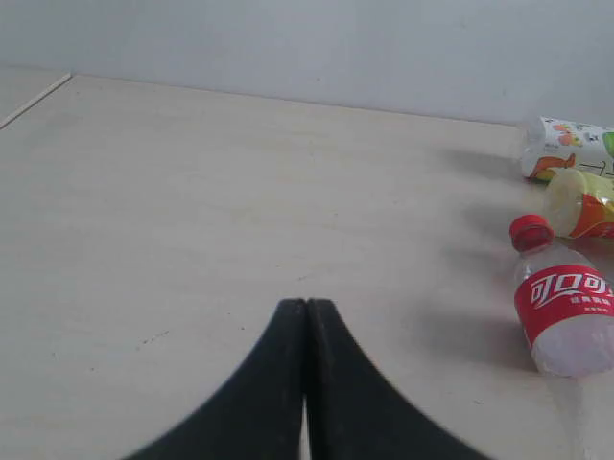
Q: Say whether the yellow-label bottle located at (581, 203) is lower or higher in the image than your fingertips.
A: higher
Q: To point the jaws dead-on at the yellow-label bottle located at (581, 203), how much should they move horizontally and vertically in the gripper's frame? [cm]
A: 24 centimetres to the right and 7 centimetres down
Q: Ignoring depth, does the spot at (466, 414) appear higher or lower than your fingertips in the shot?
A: lower
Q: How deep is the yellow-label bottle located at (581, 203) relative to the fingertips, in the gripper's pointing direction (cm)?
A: 29 centimetres
